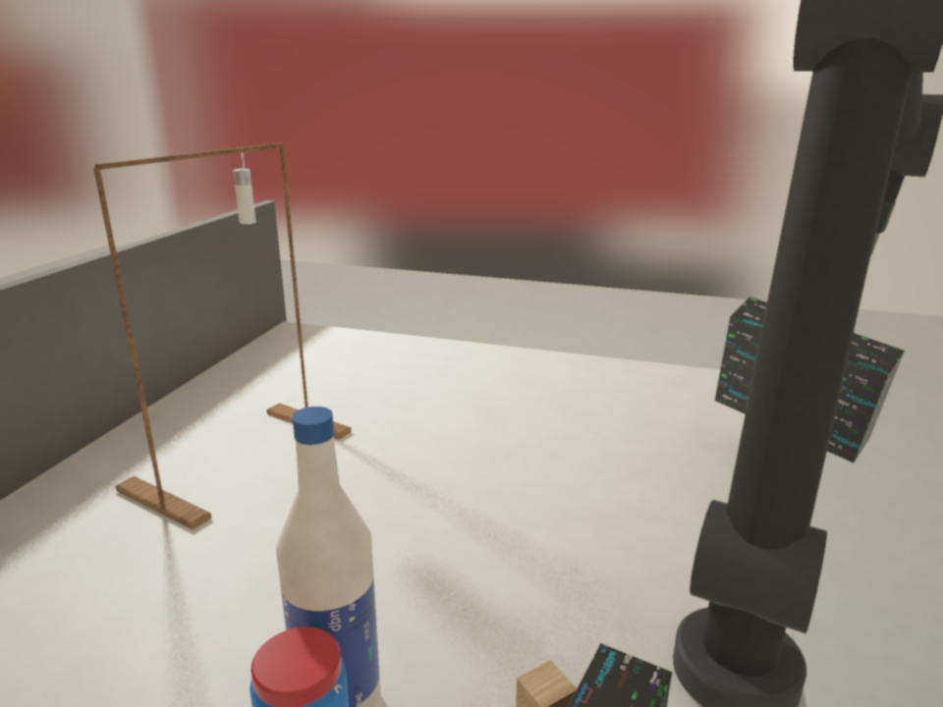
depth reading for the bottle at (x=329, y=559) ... 52.7 cm
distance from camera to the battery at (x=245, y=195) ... 92.1 cm
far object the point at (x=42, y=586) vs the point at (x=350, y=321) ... the point at (x=350, y=321)
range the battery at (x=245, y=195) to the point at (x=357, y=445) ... 40.1 cm
